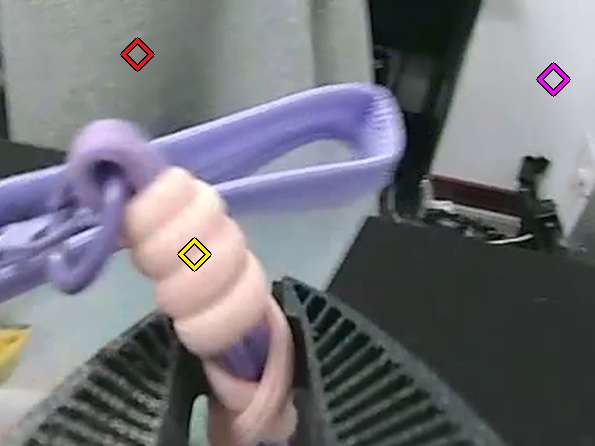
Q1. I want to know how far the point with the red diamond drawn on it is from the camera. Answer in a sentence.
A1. I'd say 61.2 centimeters.

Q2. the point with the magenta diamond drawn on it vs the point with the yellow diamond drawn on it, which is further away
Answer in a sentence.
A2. That would be the point with the magenta diamond drawn on it.

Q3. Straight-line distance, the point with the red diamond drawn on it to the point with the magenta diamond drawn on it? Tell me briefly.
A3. About 132.4 centimeters apart.

